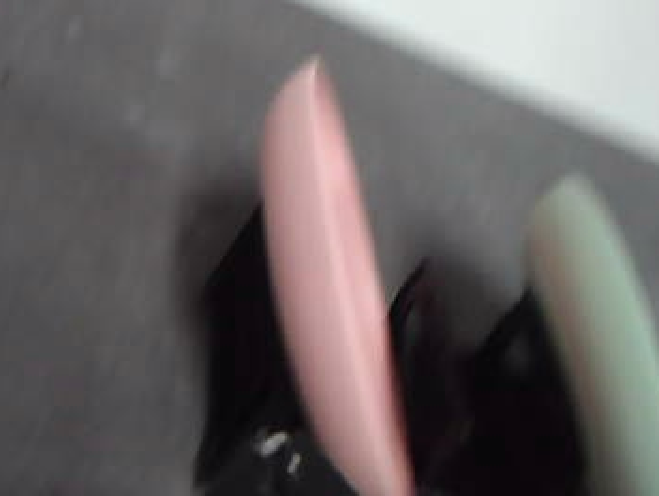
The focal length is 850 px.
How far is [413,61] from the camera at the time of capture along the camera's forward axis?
780mm

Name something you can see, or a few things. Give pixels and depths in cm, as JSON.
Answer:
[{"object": "pink plate", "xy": [331, 294], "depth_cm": 28.6}]

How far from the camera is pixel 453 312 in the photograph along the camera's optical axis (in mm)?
550

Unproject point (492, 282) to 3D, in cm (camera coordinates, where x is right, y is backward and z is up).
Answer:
(11.2, -59.5, -2.4)

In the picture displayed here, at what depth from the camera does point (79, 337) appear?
1.282 ft

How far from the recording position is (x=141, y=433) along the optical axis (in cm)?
37.5

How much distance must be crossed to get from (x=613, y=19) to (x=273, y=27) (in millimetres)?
312

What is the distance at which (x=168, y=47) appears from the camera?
59.2 cm

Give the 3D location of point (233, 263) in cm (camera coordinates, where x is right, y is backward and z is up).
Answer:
(-4.7, -41.7, -0.8)

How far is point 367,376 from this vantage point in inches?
11.37

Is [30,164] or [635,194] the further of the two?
[635,194]

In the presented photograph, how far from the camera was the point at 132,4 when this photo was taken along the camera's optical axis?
1.987ft

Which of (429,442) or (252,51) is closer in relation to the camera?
(429,442)

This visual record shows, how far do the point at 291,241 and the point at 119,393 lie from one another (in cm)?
14.0

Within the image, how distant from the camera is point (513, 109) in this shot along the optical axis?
0.81m

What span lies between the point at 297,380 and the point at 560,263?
0.440 ft

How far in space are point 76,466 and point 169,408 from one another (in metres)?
0.06

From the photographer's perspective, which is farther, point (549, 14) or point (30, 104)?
point (549, 14)
